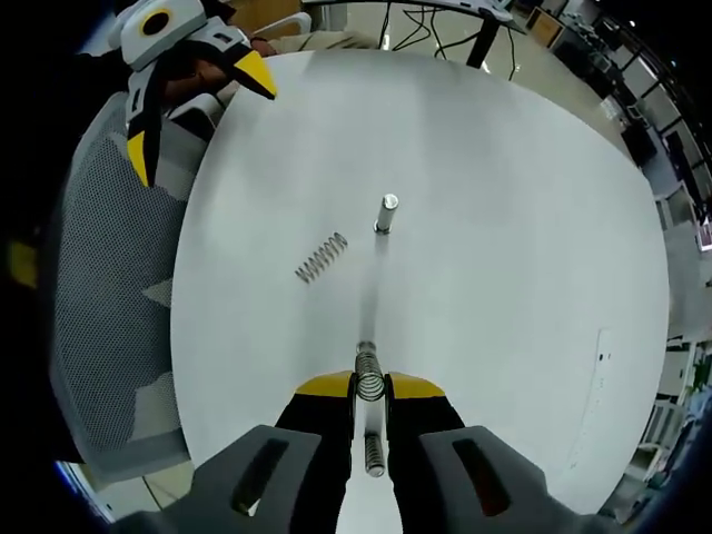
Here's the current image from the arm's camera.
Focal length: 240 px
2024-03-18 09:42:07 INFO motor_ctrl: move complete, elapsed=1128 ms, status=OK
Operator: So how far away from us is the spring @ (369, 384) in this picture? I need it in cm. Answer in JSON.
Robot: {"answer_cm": 11.9}
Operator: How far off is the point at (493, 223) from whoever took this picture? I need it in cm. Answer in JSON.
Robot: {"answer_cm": 22.2}
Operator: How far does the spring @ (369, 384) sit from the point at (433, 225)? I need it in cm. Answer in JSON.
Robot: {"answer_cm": 16.0}
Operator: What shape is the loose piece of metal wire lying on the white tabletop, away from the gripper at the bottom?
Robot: It is wound into a coil, like a helix.
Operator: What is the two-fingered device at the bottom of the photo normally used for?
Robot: It is normally used for gripping and picking up objects.
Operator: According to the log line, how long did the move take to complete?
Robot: The move took 1128 ms.
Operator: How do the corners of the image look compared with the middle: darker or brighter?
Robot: Darker, nearly black
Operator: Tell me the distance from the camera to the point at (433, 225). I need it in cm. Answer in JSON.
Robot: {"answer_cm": 21.9}
